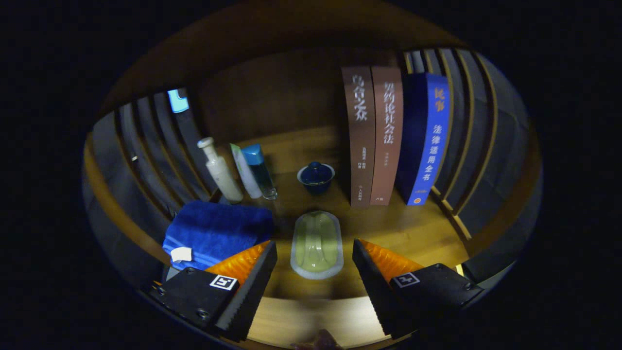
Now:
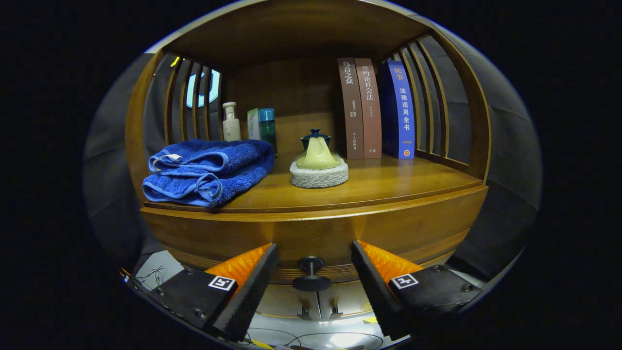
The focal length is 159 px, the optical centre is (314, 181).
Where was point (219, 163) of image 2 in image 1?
hidden
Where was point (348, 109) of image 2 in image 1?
[355, 158]
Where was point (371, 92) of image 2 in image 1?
[391, 131]
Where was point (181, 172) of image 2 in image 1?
hidden
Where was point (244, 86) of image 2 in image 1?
[219, 99]
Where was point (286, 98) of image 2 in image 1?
[274, 111]
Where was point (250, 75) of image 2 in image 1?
[223, 83]
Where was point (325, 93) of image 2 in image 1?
[325, 101]
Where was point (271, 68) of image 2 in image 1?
[247, 71]
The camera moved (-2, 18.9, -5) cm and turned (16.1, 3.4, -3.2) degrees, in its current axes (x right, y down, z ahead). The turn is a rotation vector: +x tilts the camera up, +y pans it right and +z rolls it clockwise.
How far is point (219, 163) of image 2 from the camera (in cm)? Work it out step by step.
Match in image 1: hidden, so can't triangulate
Depth ≈ 15.7 cm
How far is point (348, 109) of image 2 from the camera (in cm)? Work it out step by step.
Match in image 1: (355, 158)
Lens distortion: too large to triangulate
Depth ≈ 27.5 cm
